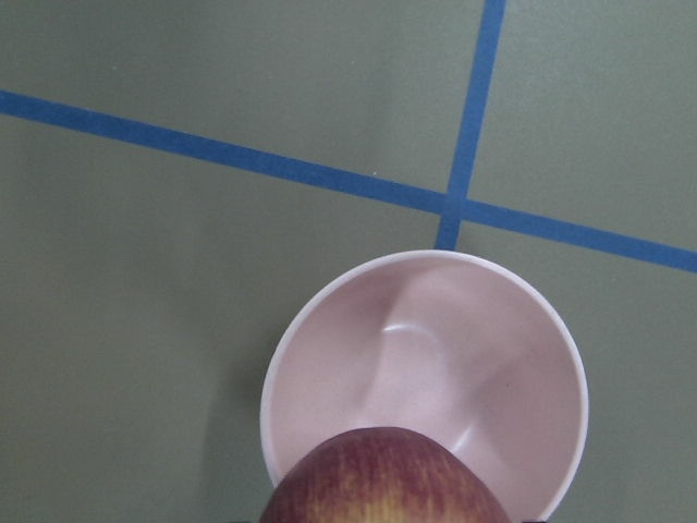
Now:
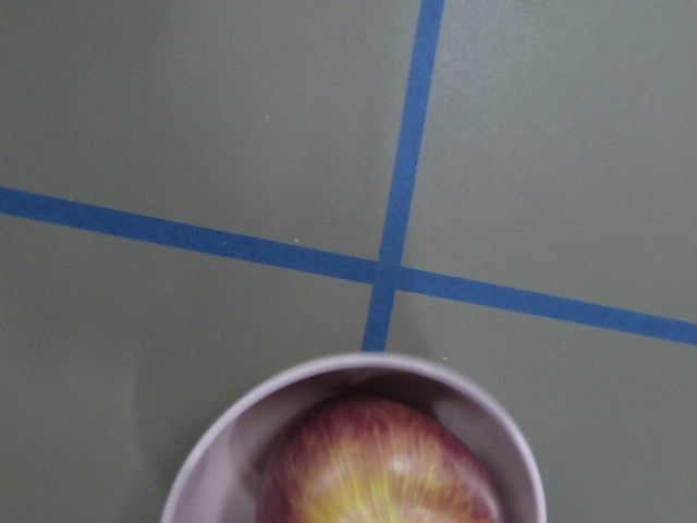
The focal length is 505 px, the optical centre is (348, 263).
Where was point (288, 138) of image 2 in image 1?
[369, 82]
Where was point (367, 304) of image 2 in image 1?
[435, 232]
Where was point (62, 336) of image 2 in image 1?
[177, 248]
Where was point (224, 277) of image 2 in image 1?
[312, 203]
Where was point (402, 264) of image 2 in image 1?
[467, 197]
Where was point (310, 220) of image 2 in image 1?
[387, 155]
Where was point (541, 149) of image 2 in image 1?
[601, 95]
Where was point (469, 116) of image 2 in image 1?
[534, 63]
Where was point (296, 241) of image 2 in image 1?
[374, 173]
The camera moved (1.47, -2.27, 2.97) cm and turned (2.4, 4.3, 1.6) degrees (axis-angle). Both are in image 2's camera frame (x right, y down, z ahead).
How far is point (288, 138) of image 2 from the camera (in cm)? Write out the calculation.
Match in image 1: (369, 82)
Lens distortion: small
Corrected for the turn = (369, 82) rotated by (-2.4, -4.3, -1.6) degrees = (326, 106)
Disparity in x = 326 - 288 = 38 px
Pixels from centre = 326 - 348 = -22 px
Depth = (focal length * move right - pixels from centre * move ahead) / disparity = (505 * 1.47 - (-22) * 2.97) / 38 = (742.35 - (-65.34)) / 38 = 807.69 / 38 = 21.3 cm
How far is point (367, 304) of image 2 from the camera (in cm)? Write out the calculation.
Match in image 1: (435, 232)
Lens distortion: small
Corrected for the turn = (435, 232) rotated by (-2.4, -4.3, -1.6) degrees = (396, 252)
Disparity in y = 252 - 304 = -52 px
Pixels from centre = 252 - 263 = -11 px
Depth = (focal length * move down - pixels from centre * move ahead) / disparity = (505 * (-2.27) - (-11) * 2.97) / (-52) = (-1146.35 - (-32.67)) / (-52) = -1113.68 / (-52) = 21.4 cm
